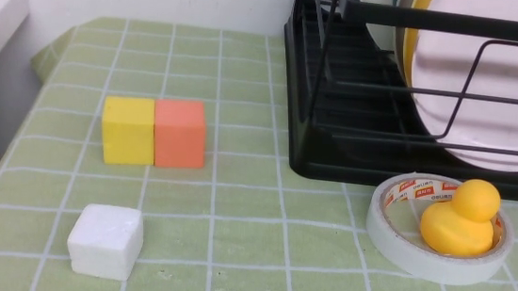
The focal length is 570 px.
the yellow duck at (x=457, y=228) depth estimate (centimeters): 34
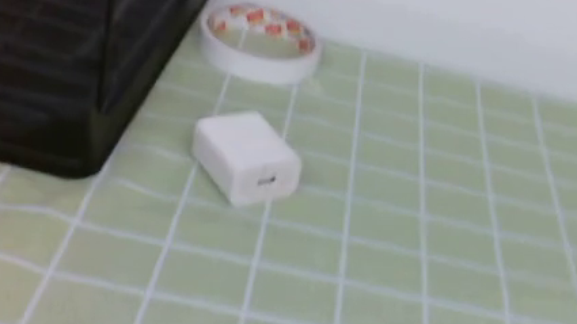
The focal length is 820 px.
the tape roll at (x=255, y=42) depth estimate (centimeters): 64
